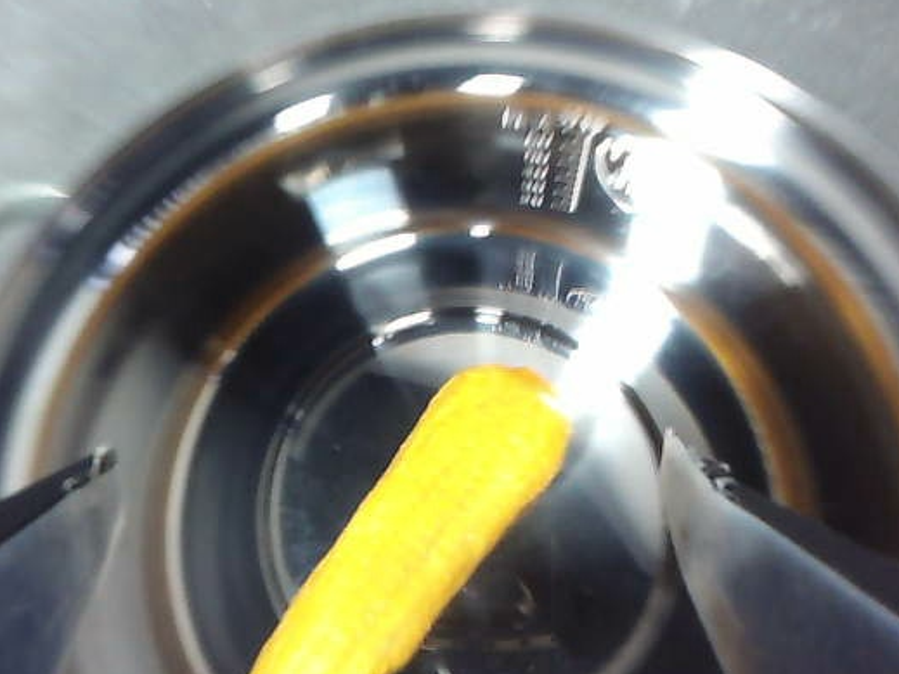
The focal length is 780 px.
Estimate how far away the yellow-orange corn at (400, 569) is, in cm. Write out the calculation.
Physical span ≈ 3.4 cm
Edge pixels: (346, 527), (447, 605)
Span in pixels = √((447 - 346)² + (605 - 527)²) = 128 px
Distance = focal length × physical span / span in pixels = 780 × 3.4 / 128 = 20.7 cm
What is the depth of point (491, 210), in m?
0.25
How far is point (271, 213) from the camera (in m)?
0.23
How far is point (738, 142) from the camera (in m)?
0.20
